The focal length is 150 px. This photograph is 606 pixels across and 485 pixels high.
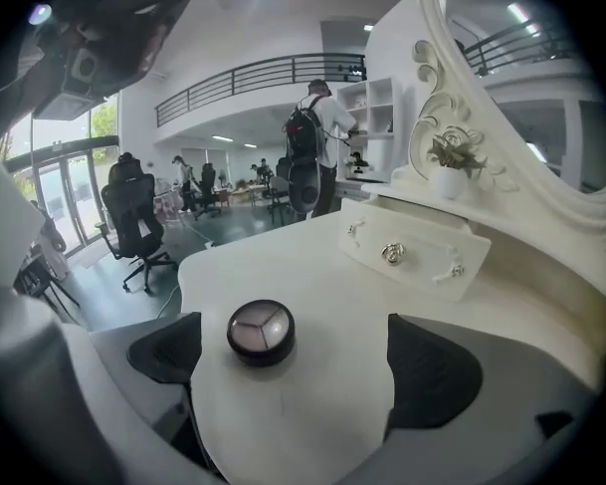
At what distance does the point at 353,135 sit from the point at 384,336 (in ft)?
6.376

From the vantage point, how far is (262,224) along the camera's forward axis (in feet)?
8.514

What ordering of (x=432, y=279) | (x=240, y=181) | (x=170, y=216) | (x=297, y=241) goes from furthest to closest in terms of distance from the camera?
(x=240, y=181)
(x=170, y=216)
(x=297, y=241)
(x=432, y=279)

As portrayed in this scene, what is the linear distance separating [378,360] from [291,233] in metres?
0.232

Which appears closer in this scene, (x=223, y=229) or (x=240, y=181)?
(x=223, y=229)

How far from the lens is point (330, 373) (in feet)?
0.275

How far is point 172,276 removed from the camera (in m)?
1.216

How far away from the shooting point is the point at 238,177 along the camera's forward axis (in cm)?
441.5

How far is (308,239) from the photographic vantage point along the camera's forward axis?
25.8 cm

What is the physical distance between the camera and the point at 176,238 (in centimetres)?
202.3

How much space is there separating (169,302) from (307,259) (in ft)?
4.594

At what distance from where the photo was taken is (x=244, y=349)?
3.34 inches

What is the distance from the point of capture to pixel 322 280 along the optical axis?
16.6cm

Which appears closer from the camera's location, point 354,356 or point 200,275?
point 354,356

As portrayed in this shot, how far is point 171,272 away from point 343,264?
1.823 m

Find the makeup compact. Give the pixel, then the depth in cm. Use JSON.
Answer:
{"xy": [260, 331], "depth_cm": 9.6}

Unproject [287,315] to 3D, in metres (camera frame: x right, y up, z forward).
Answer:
(-0.012, -0.055, 0.107)

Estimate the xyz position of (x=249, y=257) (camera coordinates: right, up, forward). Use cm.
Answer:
(-7.8, -2.2, 20.9)
